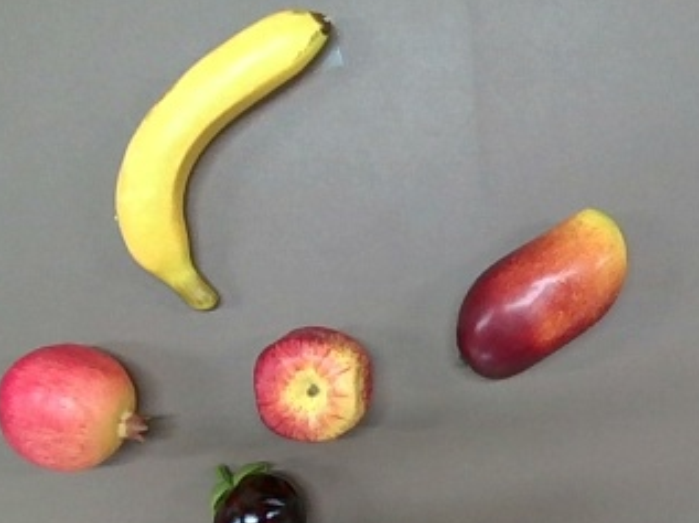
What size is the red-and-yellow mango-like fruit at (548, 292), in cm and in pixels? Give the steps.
Real size ~ 11.6 cm
Edge pixels: (459, 348), (625, 244)
Size in the image = sqrt((625 - 459)**2 + (348 - 244)**2) = 196 px
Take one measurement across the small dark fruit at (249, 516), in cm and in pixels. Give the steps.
Real size ~ 5.7 cm
Edge pixels: (212, 516), (305, 516)
Size in the image = 305 - 212 = 93 px
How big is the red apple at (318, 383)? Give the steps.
Real size ~ 6.8 cm
Edge pixels: (254, 383), (371, 383)
Size in the image = 371 - 254 = 117 px
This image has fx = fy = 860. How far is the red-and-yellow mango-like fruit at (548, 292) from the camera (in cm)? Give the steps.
Distance from the camera = focal length * real size / size in the image = 860 * 11.6 / 196 = 50.9 cm
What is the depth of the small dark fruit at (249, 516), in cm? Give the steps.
Distance from the camera = focal length * real size / size in the image = 860 * 5.7 / 93 = 52.7 cm
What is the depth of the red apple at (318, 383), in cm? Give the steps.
Distance from the camera = focal length * real size / size in the image = 860 * 6.8 / 117 = 50.0 cm
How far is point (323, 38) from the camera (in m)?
0.49
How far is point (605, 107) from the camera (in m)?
0.53
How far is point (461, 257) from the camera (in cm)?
54.2
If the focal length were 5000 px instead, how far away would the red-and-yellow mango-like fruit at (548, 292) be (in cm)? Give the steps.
Distance from the camera = focal length * real size / size in the image = 5000 * 11.6 / 196 = 295.9 cm
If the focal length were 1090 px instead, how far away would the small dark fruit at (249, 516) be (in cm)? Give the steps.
Distance from the camera = focal length * real size / size in the image = 1090 * 5.7 / 93 = 66.8 cm
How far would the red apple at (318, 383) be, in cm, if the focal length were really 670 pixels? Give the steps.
Distance from the camera = focal length * real size / size in the image = 670 * 6.8 / 117 = 38.9 cm
